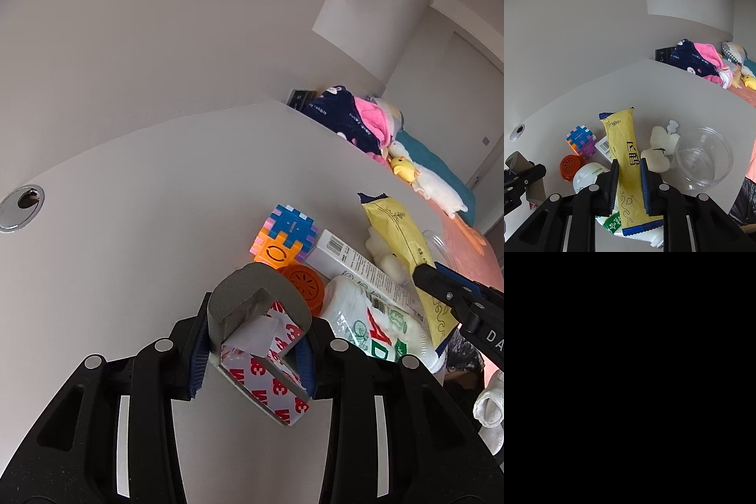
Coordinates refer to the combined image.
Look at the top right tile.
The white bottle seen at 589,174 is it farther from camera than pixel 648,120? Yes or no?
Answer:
No
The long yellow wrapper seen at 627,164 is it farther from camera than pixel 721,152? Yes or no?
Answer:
No
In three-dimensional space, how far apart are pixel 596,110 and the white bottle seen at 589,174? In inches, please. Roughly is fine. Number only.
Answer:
7
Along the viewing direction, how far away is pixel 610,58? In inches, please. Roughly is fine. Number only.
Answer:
16
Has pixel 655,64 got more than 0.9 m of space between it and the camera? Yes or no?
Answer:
No
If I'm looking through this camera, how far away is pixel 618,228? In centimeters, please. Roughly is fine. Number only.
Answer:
11
